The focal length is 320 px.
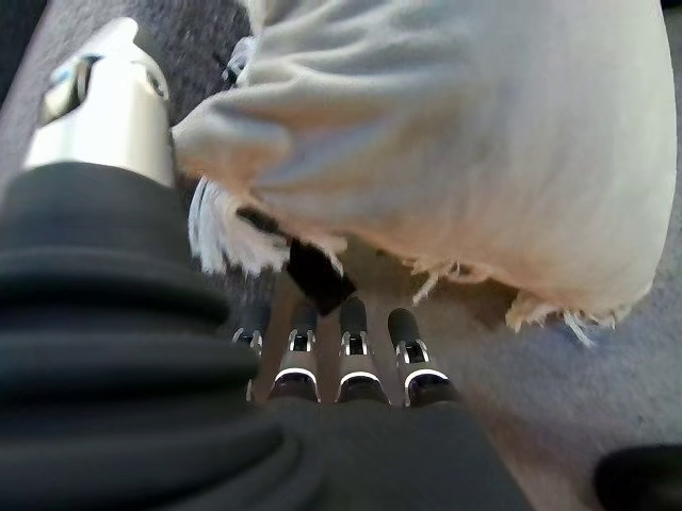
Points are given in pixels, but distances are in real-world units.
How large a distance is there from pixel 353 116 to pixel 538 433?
15.51 inches

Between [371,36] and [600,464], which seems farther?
[600,464]

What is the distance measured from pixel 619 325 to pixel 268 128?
0.40m

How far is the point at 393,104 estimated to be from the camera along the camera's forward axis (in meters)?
0.12

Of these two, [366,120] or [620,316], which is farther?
[620,316]

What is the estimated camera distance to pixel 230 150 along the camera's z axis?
0.411 ft

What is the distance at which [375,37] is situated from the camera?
118 millimetres

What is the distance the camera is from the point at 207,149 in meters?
0.12

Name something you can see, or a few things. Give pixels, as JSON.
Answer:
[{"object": "cushion", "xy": [459, 137]}]

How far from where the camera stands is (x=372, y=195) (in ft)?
0.47

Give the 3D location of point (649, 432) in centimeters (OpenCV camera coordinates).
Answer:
(31.8, 16.4, 29.0)

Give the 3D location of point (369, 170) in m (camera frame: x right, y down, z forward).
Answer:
(0.024, -0.038, 0.137)

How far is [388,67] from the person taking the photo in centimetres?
11.9

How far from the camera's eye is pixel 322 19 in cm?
12.1

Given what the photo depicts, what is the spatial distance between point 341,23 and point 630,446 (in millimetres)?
435

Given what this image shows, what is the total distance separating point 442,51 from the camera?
12.0cm

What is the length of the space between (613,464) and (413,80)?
1.332 feet
